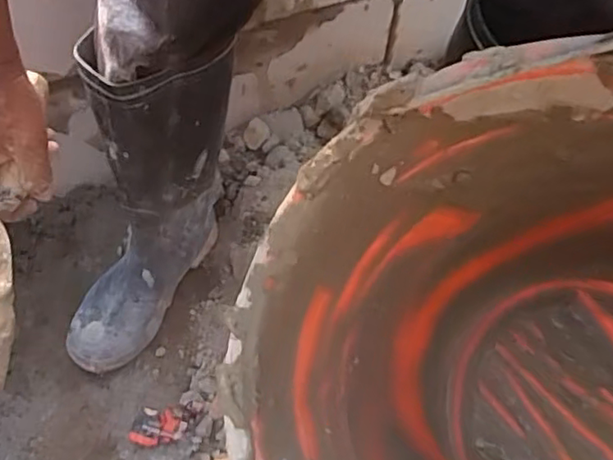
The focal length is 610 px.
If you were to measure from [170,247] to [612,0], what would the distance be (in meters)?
0.485

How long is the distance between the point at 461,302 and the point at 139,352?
0.455 metres

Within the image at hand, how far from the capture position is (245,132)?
2.654 ft

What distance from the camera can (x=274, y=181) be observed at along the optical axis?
0.757 meters

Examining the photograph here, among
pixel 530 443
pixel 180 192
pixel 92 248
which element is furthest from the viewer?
pixel 92 248

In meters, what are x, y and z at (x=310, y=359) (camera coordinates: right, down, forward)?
(0.000, 0.062, 0.290)

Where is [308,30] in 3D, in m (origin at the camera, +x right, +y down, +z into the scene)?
(-0.002, -0.237, 0.747)

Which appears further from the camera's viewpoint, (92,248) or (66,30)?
(92,248)

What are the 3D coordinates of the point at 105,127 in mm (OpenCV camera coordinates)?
(-181, -91, 525)

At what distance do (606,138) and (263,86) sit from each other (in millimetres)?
579

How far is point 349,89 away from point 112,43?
418mm

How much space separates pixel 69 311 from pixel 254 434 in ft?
1.897

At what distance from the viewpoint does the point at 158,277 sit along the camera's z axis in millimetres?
682

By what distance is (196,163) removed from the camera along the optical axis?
23.63 inches

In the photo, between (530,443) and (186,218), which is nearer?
(530,443)

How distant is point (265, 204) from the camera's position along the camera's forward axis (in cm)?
74.1

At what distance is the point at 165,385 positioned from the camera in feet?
2.258

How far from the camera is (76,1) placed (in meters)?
0.596

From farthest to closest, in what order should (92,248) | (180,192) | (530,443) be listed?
(92,248)
(180,192)
(530,443)

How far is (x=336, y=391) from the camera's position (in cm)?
30.1

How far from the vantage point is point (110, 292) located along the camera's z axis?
68.9 cm

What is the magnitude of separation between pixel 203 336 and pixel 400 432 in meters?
0.428
